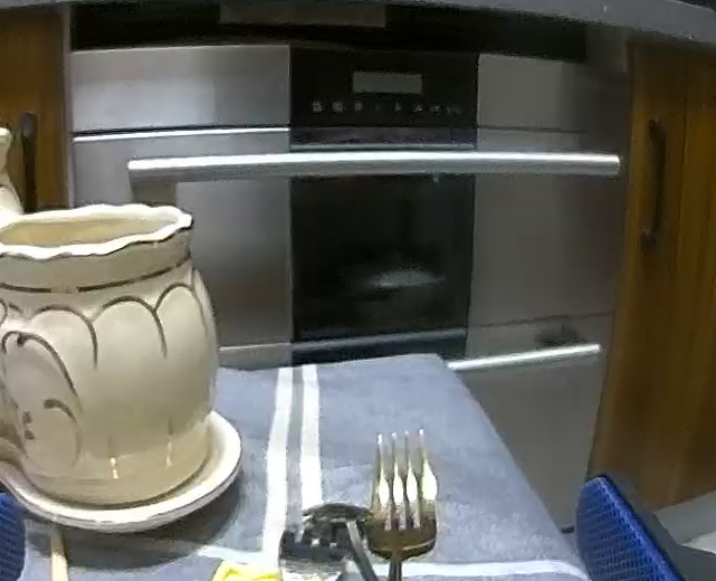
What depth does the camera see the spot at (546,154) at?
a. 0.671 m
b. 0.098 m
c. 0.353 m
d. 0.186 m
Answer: a
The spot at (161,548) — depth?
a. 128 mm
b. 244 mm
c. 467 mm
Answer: b
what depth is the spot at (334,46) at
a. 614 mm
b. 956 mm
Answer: a
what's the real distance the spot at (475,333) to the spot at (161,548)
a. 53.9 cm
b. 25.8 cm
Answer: a
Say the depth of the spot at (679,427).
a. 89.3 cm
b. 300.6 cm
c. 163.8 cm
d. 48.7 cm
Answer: a
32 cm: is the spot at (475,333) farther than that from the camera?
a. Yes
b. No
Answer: a
